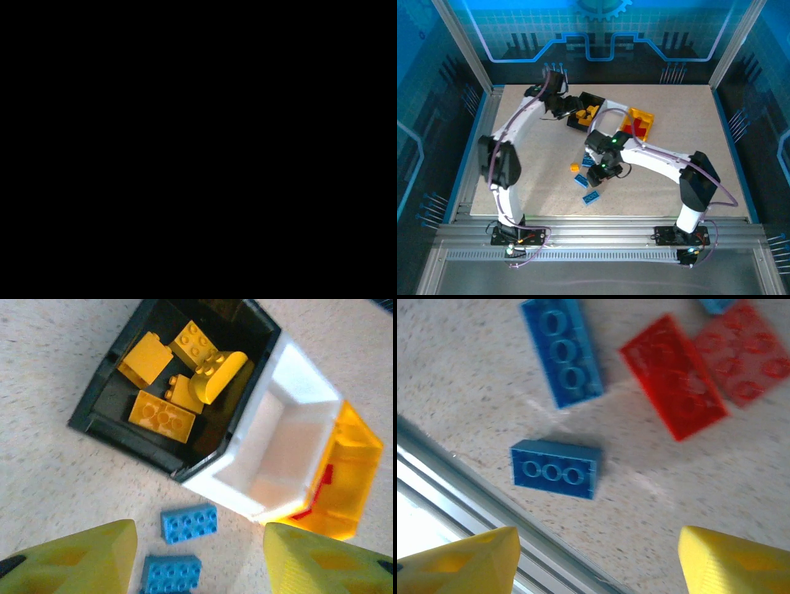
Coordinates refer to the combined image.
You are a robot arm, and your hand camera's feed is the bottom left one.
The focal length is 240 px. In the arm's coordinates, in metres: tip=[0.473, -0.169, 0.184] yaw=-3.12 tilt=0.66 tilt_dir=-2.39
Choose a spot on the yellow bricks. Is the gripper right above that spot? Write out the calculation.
Yellow bricks: at (163, 416)
Where the gripper would land: (116, 472)
Offset right in the image ≈ 0.042 m
Offset up in the image ≈ 0.057 m
Image right, in the arm's axes = (cos(yaw), sin(yaw)) = (cos(-3.12), sin(-3.12)) = (-1.000, -0.022)
Image up, in the arm's axes = (-sin(yaw), cos(yaw)) = (0.022, -1.000)
Move = offset right · image right + offset up · image up = 0.042 · (-1.000, -0.022) + 0.057 · (0.022, -1.000) = (-0.041, -0.058) m
New position = tip + move = (0.473, -0.169) + (-0.041, -0.058) = (0.432, -0.227) m
Length of the move = √((-0.041)² + (-0.058)²) = 0.071 m
Lined up (within 0.02 m)? 0.071 ≥ 0.02, so no
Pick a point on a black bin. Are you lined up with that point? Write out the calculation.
Black bin: at (98, 419)
Where the gripper would land: (116, 472)
Offset right in the image ≈ -0.021 m
Offset up in the image ≈ 0.051 m
Image right, in the arm's axes = (cos(yaw), sin(yaw)) = (cos(-3.12), sin(-3.12)) = (-1.000, -0.022)
Image up, in the arm's axes = (-sin(yaw), cos(yaw)) = (0.022, -1.000)
Move = offset right · image right + offset up · image up = -0.021 · (-1.000, -0.022) + 0.051 · (0.022, -1.000) = (0.022, -0.051) m
New position = tip + move = (0.473, -0.169) + (0.022, -0.051) = (0.495, -0.220) m
Length of the move = √(0.022² + (-0.051)²) = 0.056 m
Lined up (within 0.02 m)? 0.056 ≥ 0.02, so no
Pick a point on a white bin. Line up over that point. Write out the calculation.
White bin: at (295, 379)
Where the gripper would land: (116, 472)
Offset right in the image ≈ 0.202 m
Offset up in the image ≈ 0.106 m
Image right, in the arm's axes = (cos(yaw), sin(yaw)) = (cos(-3.12), sin(-3.12)) = (-1.000, -0.022)
Image up, in the arm's axes = (-sin(yaw), cos(yaw)) = (0.022, -1.000)
Move = offset right · image right + offset up · image up = 0.202 · (-1.000, -0.022) + 0.106 · (0.022, -1.000) = (-0.200, -0.110) m
New position = tip + move = (0.473, -0.169) + (-0.200, -0.110) = (0.273, -0.279) m
Length of the move = √((-0.200)² + (-0.110)²) = 0.228 m
Lined up already (within 0.02 m)? 0.228 ≥ 0.02, so no
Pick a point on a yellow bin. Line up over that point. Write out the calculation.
Yellow bin: at (362, 446)
Where the gripper would land: (116, 472)
Offset right in the image ≈ 0.340 m
Offset up in the image ≈ 0.020 m
Image right, in the arm's axes = (cos(yaw), sin(yaw)) = (cos(-3.12), sin(-3.12)) = (-1.000, -0.022)
Image up, in the arm's axes = (-sin(yaw), cos(yaw)) = (0.022, -1.000)
Move = offset right · image right + offset up · image up = 0.340 · (-1.000, -0.022) + 0.020 · (0.022, -1.000) = (-0.340, -0.027) m
New position = tip + move = (0.473, -0.169) + (-0.340, -0.027) = (0.133, -0.196) m
Length of the move = √((-0.340)² + (-0.027)²) = 0.341 m
Lined up already (within 0.02 m)? 0.341 ≥ 0.02, so no
